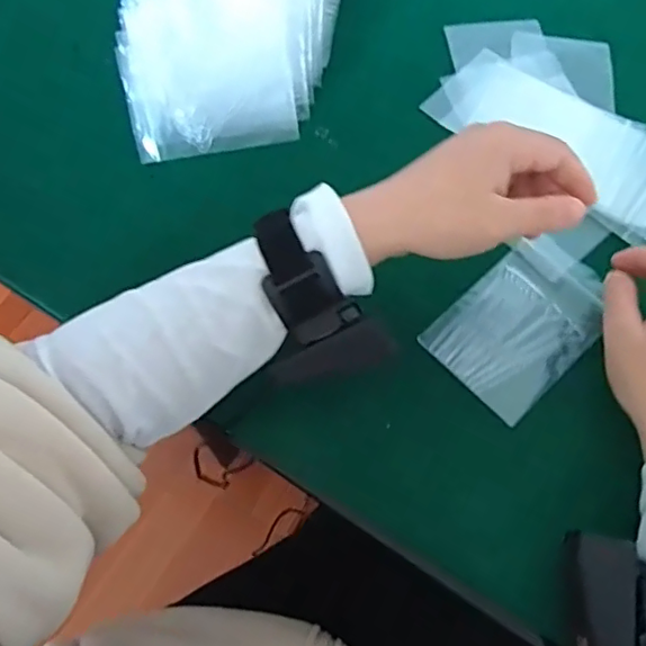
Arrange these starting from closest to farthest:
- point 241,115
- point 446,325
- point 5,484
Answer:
point 5,484, point 446,325, point 241,115

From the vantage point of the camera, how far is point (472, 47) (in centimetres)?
51.7

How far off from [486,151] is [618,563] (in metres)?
0.249

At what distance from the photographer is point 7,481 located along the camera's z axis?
0.877 ft

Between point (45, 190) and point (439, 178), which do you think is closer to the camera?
point (439, 178)

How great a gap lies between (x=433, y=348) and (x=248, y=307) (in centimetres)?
14.6

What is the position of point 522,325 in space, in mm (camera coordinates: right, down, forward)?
(134, 2, 424)

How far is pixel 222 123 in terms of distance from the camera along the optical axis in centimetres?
47.2

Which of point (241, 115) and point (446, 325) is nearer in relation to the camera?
point (446, 325)

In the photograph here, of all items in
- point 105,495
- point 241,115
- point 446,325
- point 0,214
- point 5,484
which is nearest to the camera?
point 5,484

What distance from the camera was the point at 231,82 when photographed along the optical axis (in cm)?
46.5

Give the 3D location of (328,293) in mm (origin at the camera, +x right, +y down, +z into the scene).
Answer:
(3, -16, 336)

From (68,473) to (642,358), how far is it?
1.023 ft

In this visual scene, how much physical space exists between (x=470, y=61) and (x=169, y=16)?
0.237 meters

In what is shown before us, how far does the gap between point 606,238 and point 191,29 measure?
0.333 m

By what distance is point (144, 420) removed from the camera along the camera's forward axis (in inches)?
13.08

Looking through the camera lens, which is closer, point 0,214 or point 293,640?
point 293,640

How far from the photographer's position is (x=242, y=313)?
32.5 centimetres

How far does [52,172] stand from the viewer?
0.754 m

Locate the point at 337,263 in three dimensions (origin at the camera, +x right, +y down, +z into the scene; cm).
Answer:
(0.7, -3.0, 32.5)

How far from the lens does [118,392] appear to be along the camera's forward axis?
0.327 meters

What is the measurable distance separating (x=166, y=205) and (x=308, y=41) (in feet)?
0.543

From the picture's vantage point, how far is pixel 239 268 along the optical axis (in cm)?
32.7
